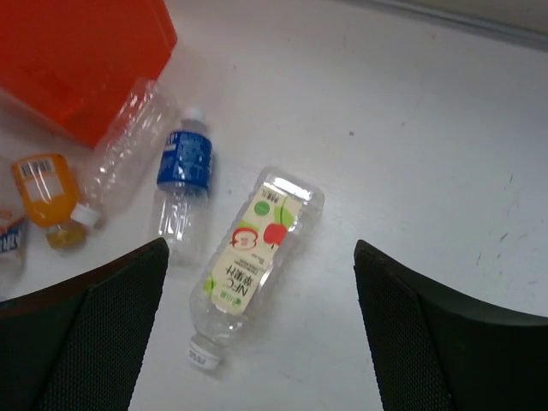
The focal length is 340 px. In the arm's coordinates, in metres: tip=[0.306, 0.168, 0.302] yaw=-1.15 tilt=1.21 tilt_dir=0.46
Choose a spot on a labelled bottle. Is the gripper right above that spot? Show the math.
Labelled bottle: pixel (280, 213)
Going straight down, the gripper lands at: (291, 294)
Error right in the image ≈ -0.007 m
Error up in the image ≈ 0.080 m
Image right, in the arm's axes = (cos(yaw), sin(yaw)) = (cos(-1.15), sin(-1.15)) = (0.408, -0.913)
Image up, in the arm's axes = (-sin(yaw), cos(yaw)) = (0.913, 0.408)
Move = error right · image right + error up · image up = -0.007 · (0.408, -0.913) + 0.080 · (0.913, 0.408) = (0.070, 0.039) m
New position = tip + move = (0.306, 0.168) + (0.070, 0.039) = (0.376, 0.207) m
Length of the move = √(0.070² + 0.039²) = 0.080 m
Lined up (within 0.02 m)? 0.080 ≥ 0.02, so no
